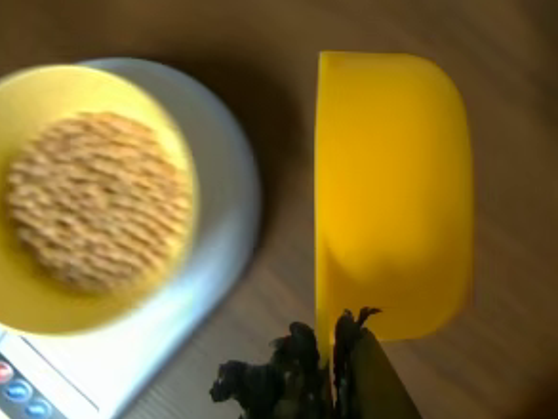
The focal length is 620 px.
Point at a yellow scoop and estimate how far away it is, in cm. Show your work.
Position in the image: (393, 138)
Opposite edges: (393, 54), (393, 338)
Apparent size = 338 - 54 = 284 px
Real size ~ 5.5 cm
Depth = focal length * real size / apparent size = 620 * 5.5 / 284 = 12.0 cm
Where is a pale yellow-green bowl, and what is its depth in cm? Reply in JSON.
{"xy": [40, 96], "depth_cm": 28.5}
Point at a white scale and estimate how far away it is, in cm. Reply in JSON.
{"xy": [33, 391], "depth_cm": 32.3}
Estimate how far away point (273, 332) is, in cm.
34.0
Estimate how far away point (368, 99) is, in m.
0.116
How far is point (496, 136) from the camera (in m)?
0.346
